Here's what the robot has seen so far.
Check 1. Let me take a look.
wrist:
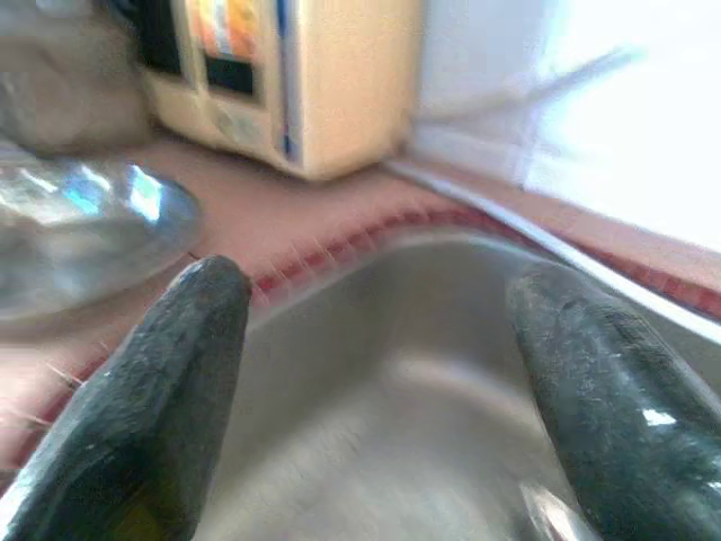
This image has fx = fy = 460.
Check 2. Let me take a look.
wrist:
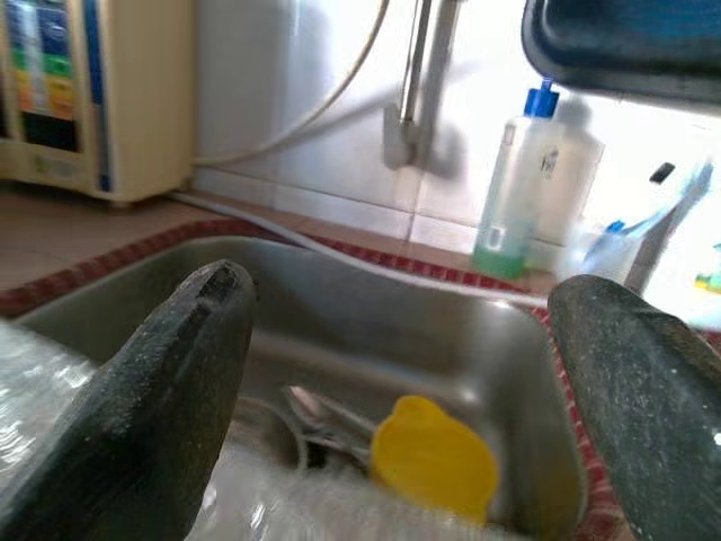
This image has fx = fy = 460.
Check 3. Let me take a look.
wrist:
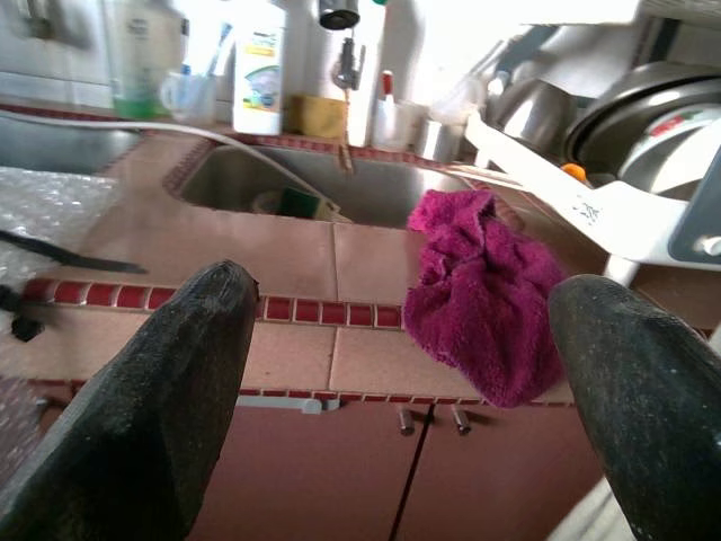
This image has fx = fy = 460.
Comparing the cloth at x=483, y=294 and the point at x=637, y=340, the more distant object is the cloth at x=483, y=294.
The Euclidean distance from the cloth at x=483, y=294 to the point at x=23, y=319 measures 30 cm.
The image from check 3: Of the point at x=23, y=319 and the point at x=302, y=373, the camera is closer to the point at x=23, y=319.
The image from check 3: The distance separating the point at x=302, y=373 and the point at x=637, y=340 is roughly 28 cm.
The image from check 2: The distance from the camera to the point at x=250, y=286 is 9 cm.
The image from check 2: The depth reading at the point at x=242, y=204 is 61 cm.
